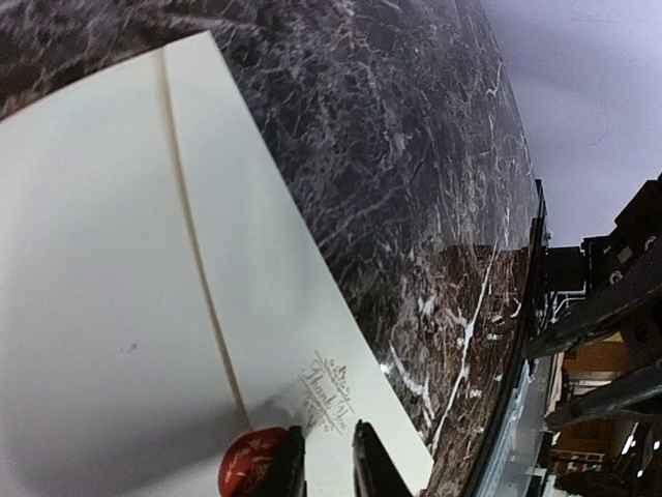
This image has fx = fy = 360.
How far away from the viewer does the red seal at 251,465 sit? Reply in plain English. Estimated at 8.2 cm.
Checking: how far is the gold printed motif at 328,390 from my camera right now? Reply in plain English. Its depth is about 10.8 cm.
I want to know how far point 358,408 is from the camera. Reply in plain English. Estimated at 11.9 cm.
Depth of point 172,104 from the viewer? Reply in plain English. Maybe 7.5 cm.
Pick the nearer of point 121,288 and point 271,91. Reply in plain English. Pretty sure it's point 121,288.
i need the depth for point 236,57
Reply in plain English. Depth: 9.1 cm.
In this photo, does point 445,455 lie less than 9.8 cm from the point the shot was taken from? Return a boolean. False
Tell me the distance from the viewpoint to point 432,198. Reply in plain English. It's about 18.0 cm away.
